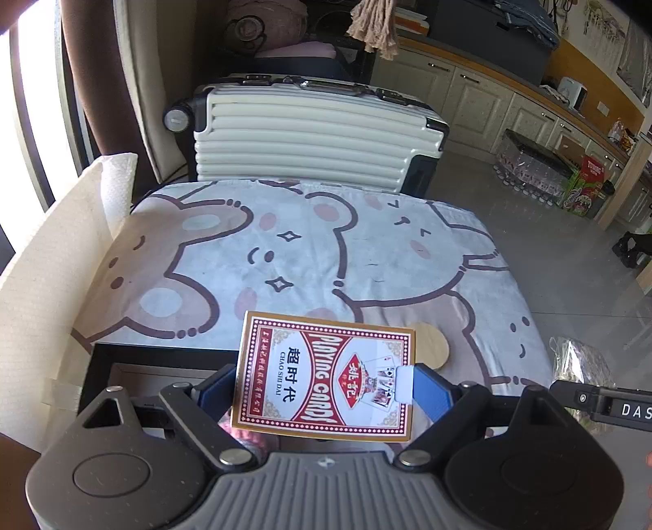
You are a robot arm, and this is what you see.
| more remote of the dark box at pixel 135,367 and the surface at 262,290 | The surface at 262,290 |
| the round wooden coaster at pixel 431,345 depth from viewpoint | 36.0 centimeters |
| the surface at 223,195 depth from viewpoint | 49.5 centimeters |
